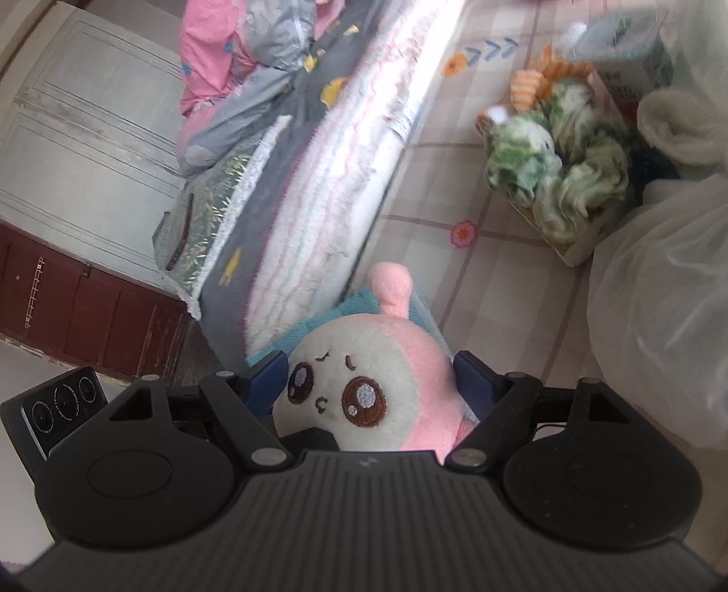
(1) What is the distance between point (257,310) and point (256,312), measured point to point? Report lengths in centimetres.
Solution: Straight-line distance, point (257,310) to point (256,312): 0.2 cm.
(2) distance camera point (149,211)
Report lengths in centimetres.
Solution: The range from the camera to point (149,211) is 242.5 cm.
(3) How far does point (491,276) sit from point (125,306)? Report lengths in centimetres.
Solution: The direct distance between point (125,306) and point (491,276) works out to 317.7 cm.
(4) Estimate how far from the lens point (540,80) is. Report lengths in centimetres.
Solution: Seen from the camera, point (540,80) lies at a depth of 17.9 cm.
